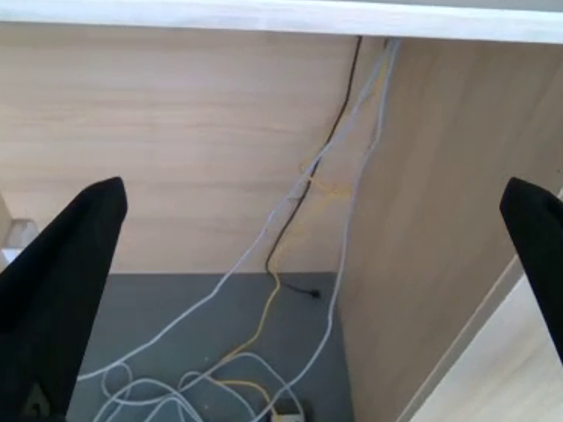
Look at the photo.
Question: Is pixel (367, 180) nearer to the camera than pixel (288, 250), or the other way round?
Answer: Pixel (367, 180).

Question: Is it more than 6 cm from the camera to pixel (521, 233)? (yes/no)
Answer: Yes.

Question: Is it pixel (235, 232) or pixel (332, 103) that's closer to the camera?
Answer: Pixel (332, 103).

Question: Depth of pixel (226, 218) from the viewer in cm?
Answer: Approximately 115.4 cm.

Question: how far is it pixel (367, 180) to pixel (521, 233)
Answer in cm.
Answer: Approximately 89.9 cm.

